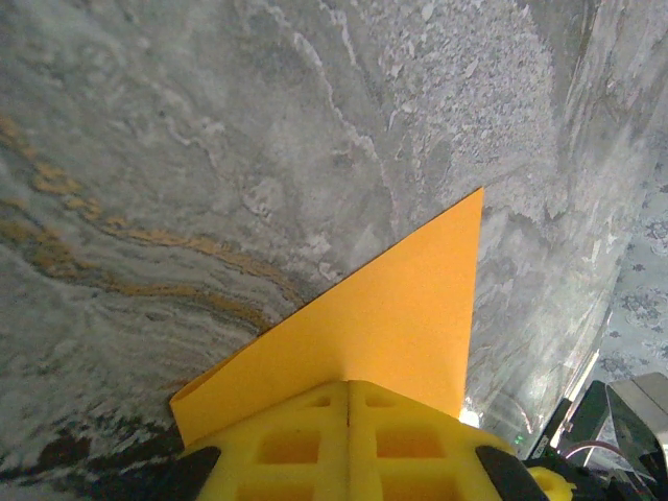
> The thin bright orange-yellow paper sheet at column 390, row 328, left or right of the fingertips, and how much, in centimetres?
1.1 centimetres right
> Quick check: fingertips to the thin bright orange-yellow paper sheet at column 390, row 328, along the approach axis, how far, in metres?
0.014 metres
